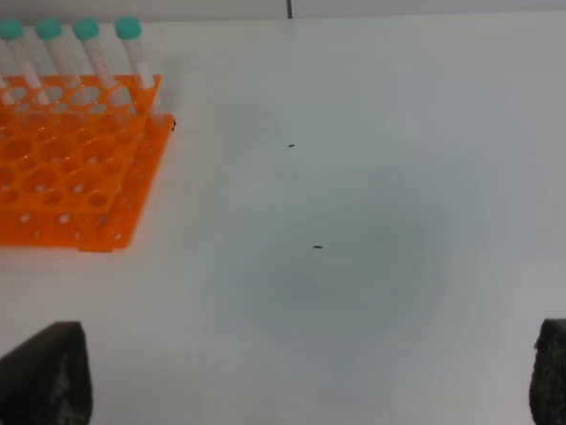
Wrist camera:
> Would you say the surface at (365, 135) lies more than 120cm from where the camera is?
No
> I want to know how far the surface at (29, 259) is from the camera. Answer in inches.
19.4in
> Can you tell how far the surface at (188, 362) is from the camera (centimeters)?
41.3cm
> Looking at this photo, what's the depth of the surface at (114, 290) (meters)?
0.463m
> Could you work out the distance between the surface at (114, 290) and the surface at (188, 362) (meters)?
0.095m
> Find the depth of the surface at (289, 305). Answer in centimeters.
43.6cm
